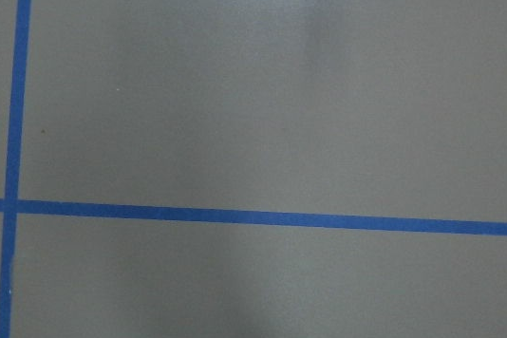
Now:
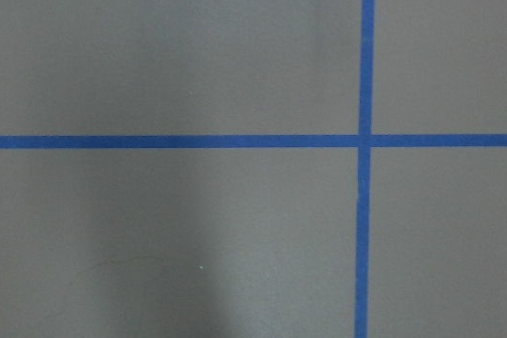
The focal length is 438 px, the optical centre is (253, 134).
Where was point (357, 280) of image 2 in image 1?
out of view
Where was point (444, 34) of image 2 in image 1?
out of view
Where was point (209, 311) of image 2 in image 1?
out of view
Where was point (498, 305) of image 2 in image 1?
out of view
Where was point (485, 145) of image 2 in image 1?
out of view
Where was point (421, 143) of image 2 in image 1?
out of view
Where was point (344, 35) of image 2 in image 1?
out of view
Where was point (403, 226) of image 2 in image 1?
out of view
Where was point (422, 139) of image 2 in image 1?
out of view
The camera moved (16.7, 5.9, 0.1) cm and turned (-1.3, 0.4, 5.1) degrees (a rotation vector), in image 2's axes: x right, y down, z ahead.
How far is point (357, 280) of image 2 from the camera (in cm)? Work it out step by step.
In image 1: out of view, so can't triangulate
Estimated depth ~ 34.1 cm
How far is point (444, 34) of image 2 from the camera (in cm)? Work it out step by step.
In image 1: out of view, so can't triangulate
Estimated depth ~ 33.6 cm
